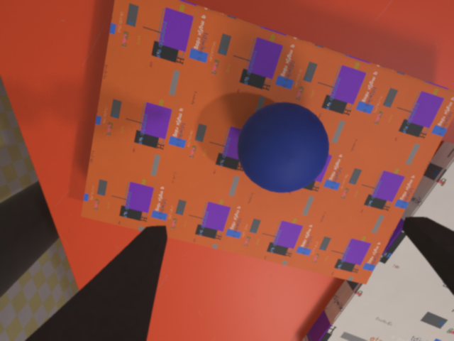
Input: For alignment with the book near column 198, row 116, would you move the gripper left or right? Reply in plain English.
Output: The book near column 198, row 116 lies to the gripper's left.
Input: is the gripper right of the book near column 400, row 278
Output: No
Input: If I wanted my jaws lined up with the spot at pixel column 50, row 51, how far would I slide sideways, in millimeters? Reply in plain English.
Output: I need to move sideways to line up with the spot at pixel column 50, row 51, and the move is 147 mm to the left.
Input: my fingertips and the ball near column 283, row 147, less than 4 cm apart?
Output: No
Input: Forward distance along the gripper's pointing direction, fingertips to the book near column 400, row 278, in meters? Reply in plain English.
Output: Along the tool axis, the book near column 400, row 278 sits beyond the tool tip by 0.121 m.
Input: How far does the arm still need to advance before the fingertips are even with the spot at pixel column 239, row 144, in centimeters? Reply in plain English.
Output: Counting only the direction the gripper points, the spot at pixel column 239, row 144 is ahead of the jaw tips by 9.4 cm.
